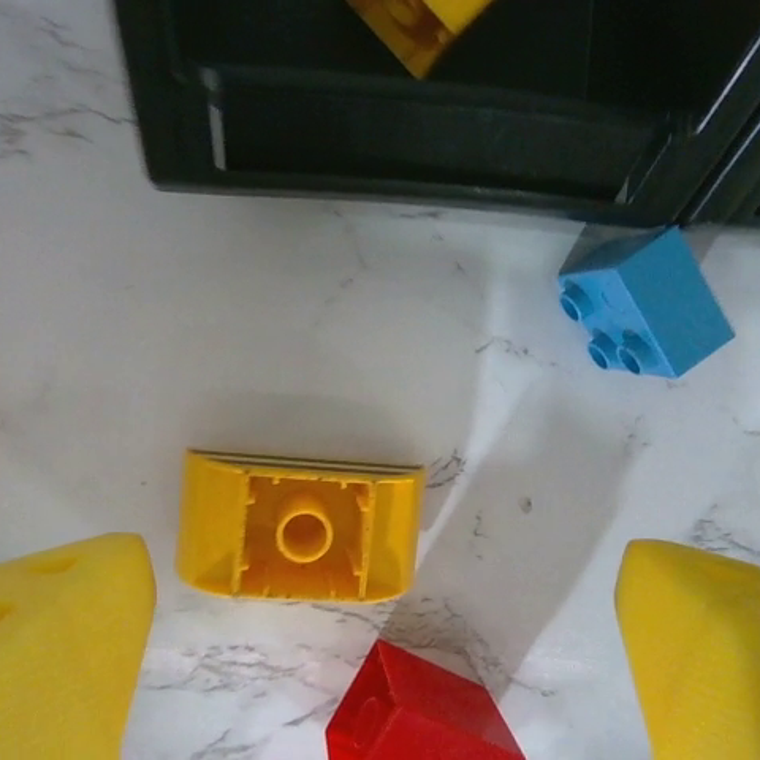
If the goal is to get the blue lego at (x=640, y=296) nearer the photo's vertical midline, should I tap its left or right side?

right

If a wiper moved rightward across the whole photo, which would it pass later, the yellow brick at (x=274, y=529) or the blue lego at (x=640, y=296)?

the blue lego

